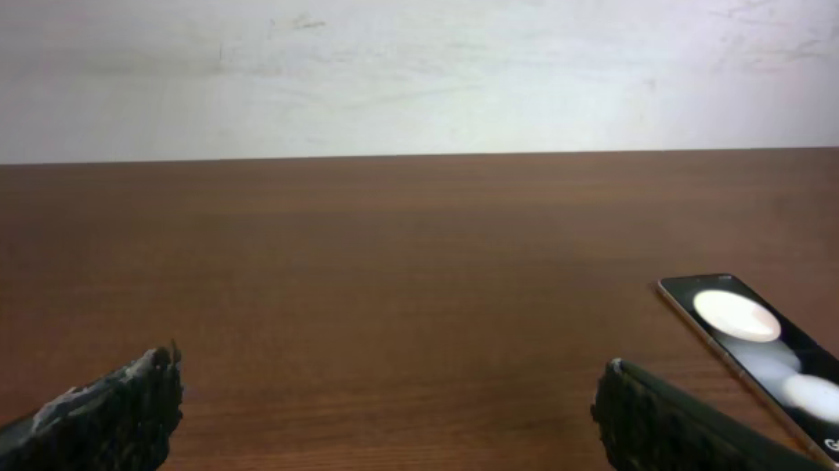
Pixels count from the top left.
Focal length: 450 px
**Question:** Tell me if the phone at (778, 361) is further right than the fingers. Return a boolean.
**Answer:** true

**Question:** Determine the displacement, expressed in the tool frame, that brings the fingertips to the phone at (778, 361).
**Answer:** right by 264 millimetres, down by 148 millimetres, forward by 163 millimetres

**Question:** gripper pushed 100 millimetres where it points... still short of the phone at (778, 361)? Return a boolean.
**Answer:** true

